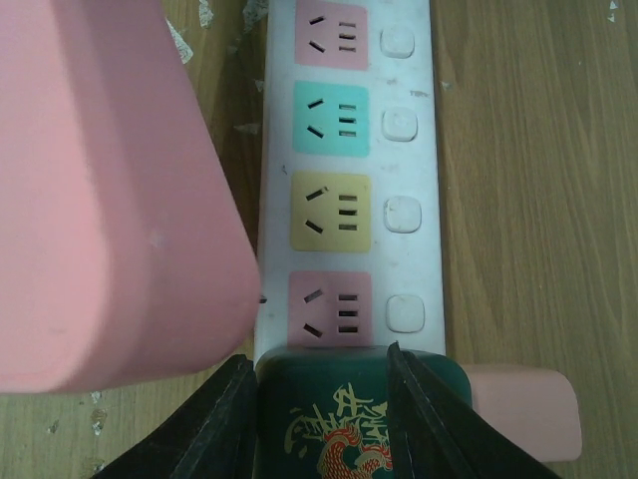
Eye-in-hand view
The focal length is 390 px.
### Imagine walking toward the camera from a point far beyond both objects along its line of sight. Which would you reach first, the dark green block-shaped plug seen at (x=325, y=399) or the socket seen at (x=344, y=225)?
the socket

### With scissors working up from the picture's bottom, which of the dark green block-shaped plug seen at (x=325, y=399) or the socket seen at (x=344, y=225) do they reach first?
the dark green block-shaped plug

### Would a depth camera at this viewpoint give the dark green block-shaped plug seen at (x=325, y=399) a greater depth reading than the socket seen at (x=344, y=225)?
no

